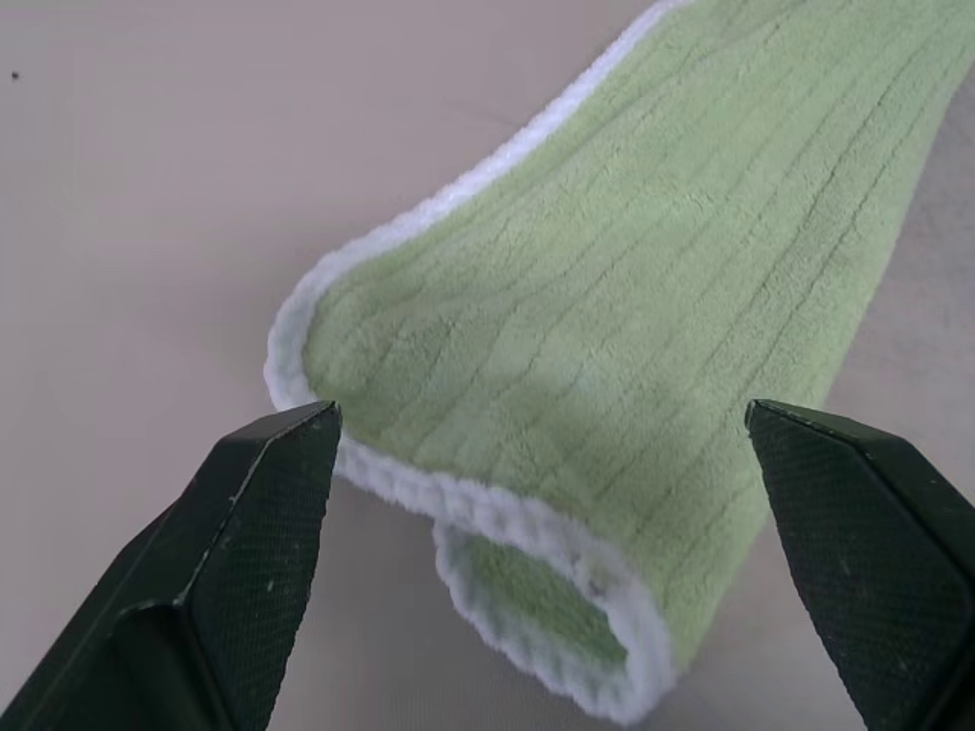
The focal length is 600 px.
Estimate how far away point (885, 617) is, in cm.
6.6
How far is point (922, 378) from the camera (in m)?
0.166
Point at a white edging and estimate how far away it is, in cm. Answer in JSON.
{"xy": [465, 506], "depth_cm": 12.3}
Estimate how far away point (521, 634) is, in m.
0.124
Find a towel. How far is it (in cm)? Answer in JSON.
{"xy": [543, 351], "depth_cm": 15.4}
